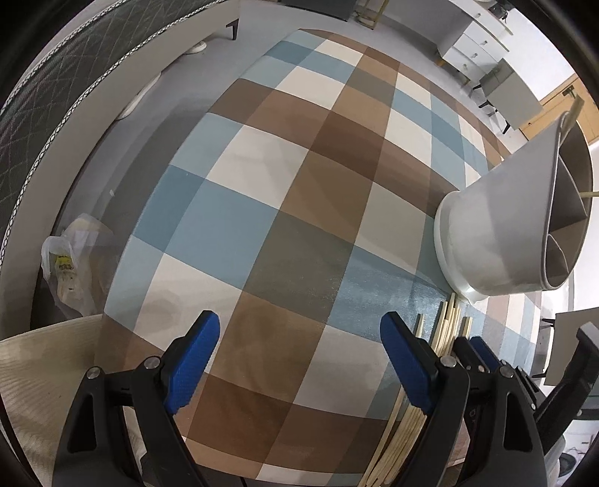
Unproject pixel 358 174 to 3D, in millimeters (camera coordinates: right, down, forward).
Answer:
(52, -71, 190)

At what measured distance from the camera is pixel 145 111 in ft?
1.693

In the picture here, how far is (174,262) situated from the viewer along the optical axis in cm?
14.5

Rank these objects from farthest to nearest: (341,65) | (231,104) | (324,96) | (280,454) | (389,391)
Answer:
1. (341,65)
2. (324,96)
3. (231,104)
4. (389,391)
5. (280,454)

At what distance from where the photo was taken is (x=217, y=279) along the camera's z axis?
0.491ft

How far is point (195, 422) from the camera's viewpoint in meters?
0.124

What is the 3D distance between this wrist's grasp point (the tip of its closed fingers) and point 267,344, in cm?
3.7

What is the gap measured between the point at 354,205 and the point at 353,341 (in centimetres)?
10.7

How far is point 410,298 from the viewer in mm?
177

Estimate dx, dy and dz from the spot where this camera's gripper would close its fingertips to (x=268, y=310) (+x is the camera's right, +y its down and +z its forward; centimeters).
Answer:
(-2.0, 0.3, 2.2)

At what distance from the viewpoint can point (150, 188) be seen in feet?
1.593

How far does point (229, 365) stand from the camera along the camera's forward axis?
139mm

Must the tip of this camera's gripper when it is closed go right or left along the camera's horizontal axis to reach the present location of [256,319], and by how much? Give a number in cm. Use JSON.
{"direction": "left", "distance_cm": 2.8}

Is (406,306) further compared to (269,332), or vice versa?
(406,306)

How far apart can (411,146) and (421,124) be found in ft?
0.198

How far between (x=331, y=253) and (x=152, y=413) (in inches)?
5.86

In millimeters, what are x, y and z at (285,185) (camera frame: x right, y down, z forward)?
(-10, -54, 173)

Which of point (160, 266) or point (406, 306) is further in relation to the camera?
point (406, 306)

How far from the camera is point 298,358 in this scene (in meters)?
0.150

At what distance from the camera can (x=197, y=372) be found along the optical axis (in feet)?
0.276

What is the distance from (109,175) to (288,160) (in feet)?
2.027

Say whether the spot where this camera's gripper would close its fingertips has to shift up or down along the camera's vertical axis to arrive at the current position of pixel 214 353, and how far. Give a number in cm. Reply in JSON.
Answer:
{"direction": "down", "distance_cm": 3.1}

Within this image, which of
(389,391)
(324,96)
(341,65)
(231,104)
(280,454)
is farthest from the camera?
(341,65)

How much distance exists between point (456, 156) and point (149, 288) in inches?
14.46

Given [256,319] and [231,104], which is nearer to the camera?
[256,319]

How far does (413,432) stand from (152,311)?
0.817ft

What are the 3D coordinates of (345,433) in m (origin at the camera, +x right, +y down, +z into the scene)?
(0.038, 0.144, 0.143)
